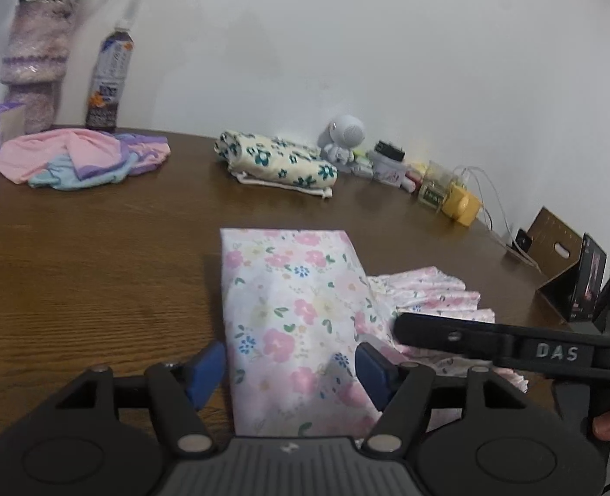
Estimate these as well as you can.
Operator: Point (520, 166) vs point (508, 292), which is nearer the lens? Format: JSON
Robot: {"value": "point (508, 292)"}
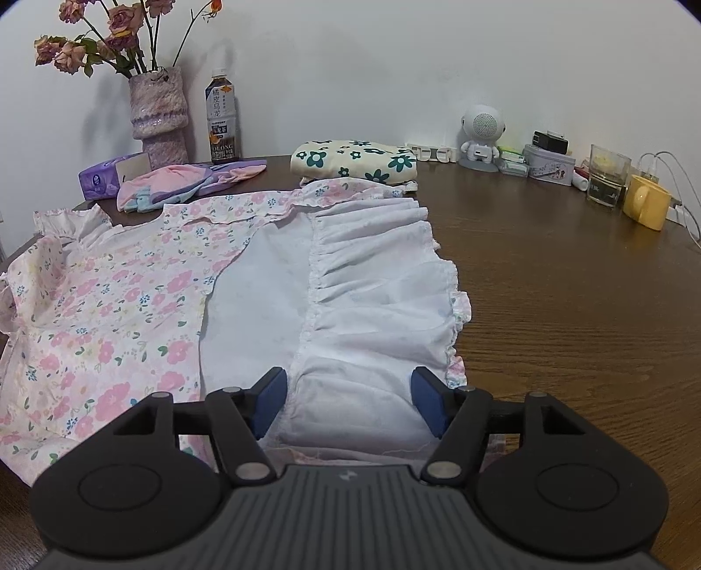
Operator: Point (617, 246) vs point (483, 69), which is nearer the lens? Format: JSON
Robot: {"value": "point (617, 246)"}
